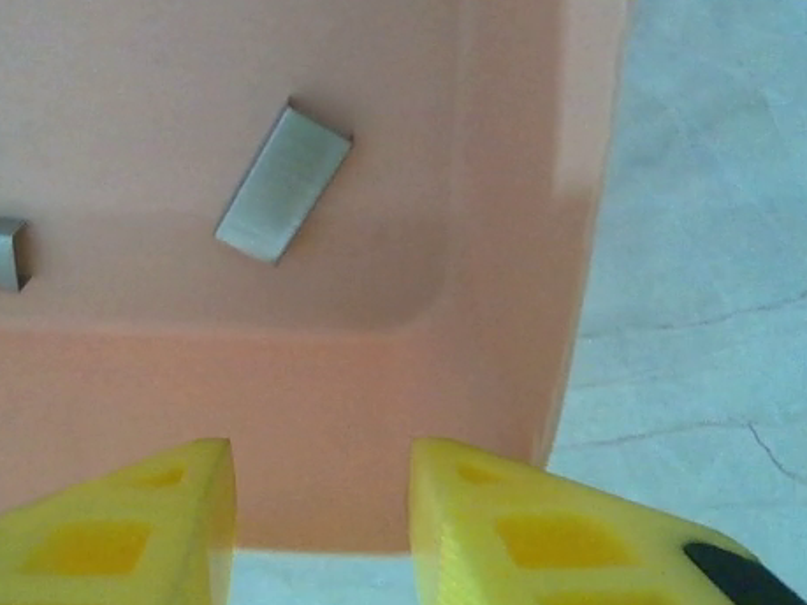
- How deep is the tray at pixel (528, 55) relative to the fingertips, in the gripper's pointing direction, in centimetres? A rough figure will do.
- 4 cm
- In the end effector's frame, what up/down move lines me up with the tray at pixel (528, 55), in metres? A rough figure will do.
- 0.05 m up
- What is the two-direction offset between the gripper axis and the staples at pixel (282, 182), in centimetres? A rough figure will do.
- 1 cm to the left, 3 cm up
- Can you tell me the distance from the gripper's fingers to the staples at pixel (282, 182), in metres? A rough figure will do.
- 0.05 m
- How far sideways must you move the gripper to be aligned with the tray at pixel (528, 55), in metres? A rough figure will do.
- 0.03 m to the right
